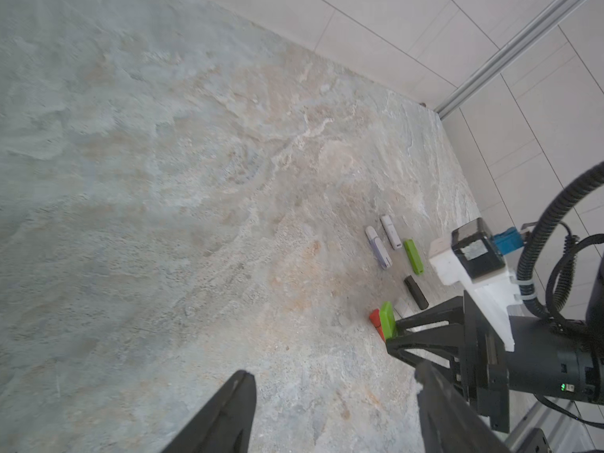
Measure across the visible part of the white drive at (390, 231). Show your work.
True span ≈ 5.5 cm
Edges: (383, 215), (398, 248)
Apparent span = sqrt((398 - 383)^2 + (248 - 215)^2) = 36 px
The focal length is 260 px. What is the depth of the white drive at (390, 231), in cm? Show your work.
Distance from the camera = focal length * true span / apparent span = 260 * 5.5 / 36 = 39.7 cm
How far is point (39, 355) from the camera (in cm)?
17.2
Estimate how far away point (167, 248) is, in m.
0.239
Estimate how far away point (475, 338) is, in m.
0.212
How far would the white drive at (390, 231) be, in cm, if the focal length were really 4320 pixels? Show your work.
Distance from the camera = focal length * true span / apparent span = 4320 * 5.5 / 36 = 660.0 cm
